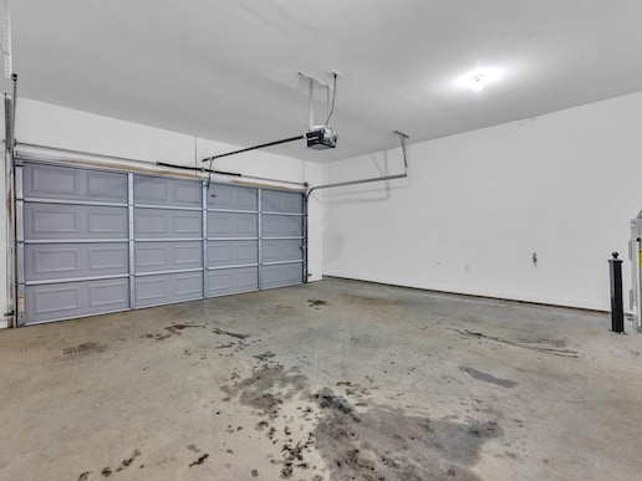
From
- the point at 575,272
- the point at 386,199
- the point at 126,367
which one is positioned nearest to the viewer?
the point at 126,367

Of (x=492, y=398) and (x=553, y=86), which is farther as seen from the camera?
(x=553, y=86)

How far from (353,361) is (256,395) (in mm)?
923

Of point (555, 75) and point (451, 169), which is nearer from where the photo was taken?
point (555, 75)

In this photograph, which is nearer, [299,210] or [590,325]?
[590,325]

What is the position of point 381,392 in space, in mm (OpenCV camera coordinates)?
(417, 1048, 2158)

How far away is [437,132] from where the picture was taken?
5.35 m

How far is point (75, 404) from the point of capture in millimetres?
1999

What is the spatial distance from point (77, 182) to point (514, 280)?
21.4 ft

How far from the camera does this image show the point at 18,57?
2897 millimetres

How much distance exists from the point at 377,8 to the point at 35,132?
14.1 feet

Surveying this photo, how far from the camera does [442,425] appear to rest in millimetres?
1785

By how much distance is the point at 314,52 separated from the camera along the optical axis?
284 cm

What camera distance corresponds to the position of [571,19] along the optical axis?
243 centimetres

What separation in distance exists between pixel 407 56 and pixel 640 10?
1714mm

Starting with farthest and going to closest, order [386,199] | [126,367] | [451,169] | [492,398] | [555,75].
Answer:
[386,199], [451,169], [555,75], [126,367], [492,398]

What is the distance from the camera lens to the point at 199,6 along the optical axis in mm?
2241

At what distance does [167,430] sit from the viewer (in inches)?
68.4

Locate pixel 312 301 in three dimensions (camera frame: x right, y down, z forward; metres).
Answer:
(-0.13, 1.01, 5.13)

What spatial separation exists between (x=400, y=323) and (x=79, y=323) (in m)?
3.97

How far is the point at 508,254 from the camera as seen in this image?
495cm

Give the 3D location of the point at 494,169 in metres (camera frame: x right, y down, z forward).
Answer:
(2.84, -1.16, 5.06)

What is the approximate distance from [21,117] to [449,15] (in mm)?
4865
